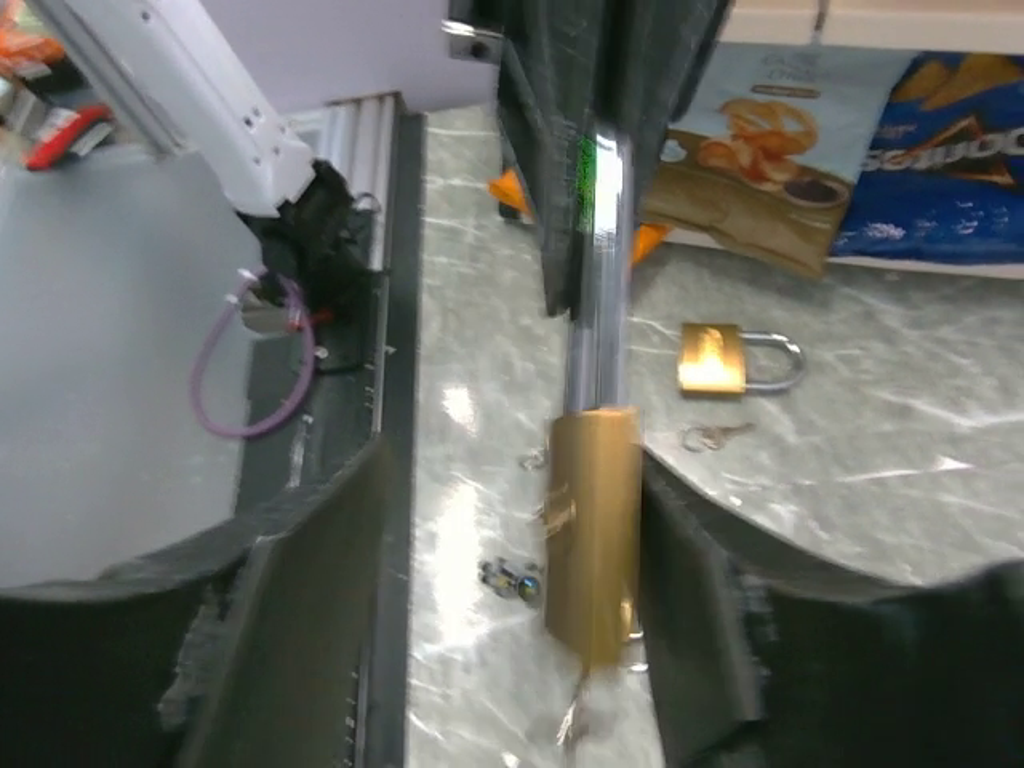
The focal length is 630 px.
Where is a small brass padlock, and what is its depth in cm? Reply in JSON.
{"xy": [712, 359], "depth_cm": 52.4}
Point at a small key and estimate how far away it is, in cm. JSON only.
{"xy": [701, 439], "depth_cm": 50.9}
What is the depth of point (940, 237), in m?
0.496
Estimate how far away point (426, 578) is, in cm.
48.7
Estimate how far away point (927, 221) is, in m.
0.504
